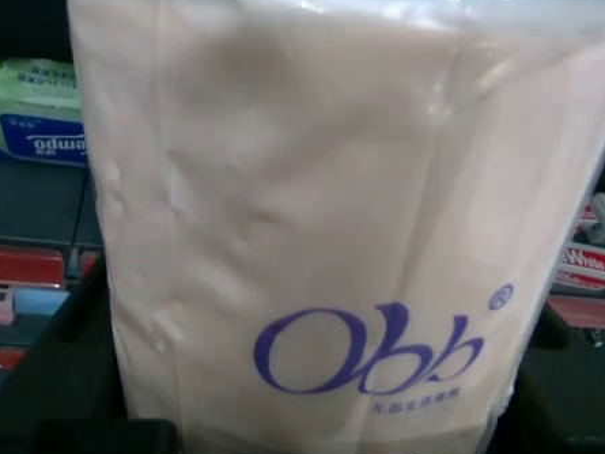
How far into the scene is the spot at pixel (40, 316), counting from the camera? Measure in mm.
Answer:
695 mm, roughly.
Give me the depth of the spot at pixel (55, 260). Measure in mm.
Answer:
It's roughly 366 mm from the lens.
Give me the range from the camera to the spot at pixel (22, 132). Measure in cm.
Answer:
Close to 35 cm.
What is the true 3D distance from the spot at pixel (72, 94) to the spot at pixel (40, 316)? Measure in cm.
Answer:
Looks like 51 cm.
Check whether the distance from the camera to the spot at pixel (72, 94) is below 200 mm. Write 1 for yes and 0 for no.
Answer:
0
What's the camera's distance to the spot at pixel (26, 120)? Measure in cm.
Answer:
The camera is 33 cm from the spot at pixel (26, 120).
